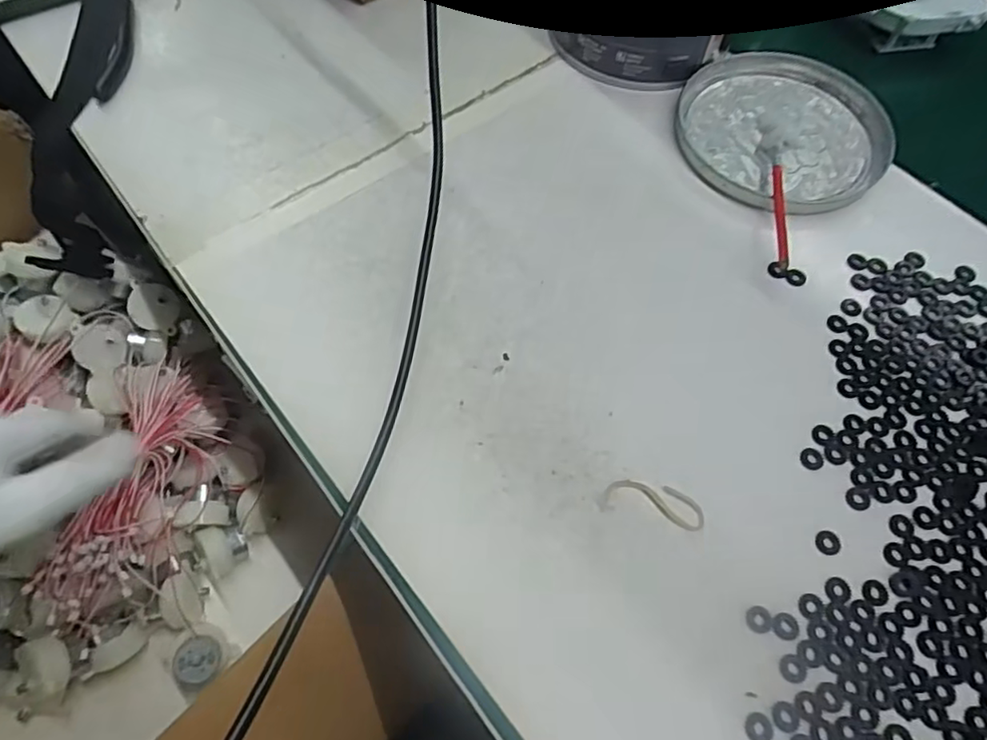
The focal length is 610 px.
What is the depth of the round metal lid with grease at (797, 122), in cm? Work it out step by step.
Opposite edges: (674, 135), (895, 136)
True span ≈ 14.0 cm
Span in the image = √((895 − 674)² + (136 − 135)²) = 221 px
Depth = focal length × true span ÷ span in the image = 610 × 14.0 ÷ 221 = 38.6 cm
